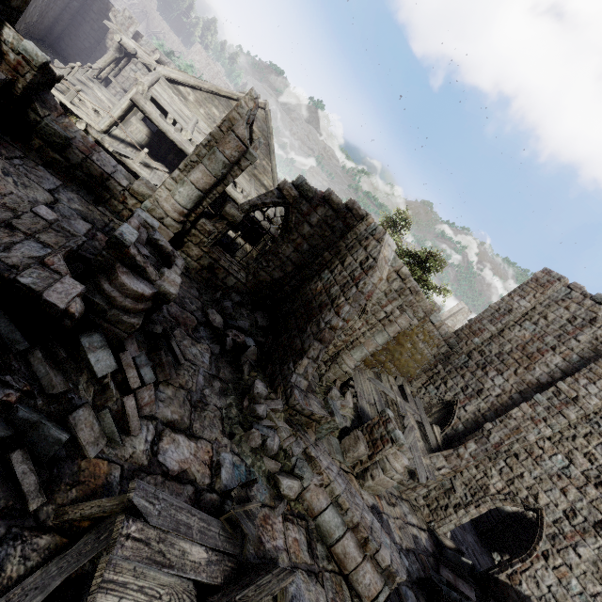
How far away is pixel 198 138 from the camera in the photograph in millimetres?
14062

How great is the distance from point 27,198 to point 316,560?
10.1m

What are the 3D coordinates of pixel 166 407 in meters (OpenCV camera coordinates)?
(-2.65, 2.11, 5.96)

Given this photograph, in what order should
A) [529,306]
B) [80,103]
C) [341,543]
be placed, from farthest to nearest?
[529,306], [80,103], [341,543]

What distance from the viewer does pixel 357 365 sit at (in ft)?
50.3

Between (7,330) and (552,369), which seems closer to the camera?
(7,330)

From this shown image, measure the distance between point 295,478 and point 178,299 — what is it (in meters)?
5.74

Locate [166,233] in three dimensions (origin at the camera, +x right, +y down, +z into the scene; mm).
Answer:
(-4099, -2042, 9141)

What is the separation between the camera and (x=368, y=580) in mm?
6512

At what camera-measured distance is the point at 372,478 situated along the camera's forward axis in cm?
1007

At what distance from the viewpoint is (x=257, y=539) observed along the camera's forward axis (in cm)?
564

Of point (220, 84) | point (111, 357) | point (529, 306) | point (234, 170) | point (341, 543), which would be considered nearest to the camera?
point (111, 357)

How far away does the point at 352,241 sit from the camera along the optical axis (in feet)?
36.6

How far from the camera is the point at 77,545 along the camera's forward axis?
3.41 meters

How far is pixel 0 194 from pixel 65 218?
129 inches

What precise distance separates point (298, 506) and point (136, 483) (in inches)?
193

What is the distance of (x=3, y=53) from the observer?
6789 millimetres

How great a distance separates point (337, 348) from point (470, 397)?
7.09 metres

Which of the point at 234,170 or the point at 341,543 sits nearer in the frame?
the point at 341,543

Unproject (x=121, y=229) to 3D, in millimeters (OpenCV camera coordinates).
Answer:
(-2837, -1124, 4766)

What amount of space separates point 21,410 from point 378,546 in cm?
745

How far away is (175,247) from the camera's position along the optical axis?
10.2 meters

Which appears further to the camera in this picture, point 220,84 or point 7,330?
point 220,84
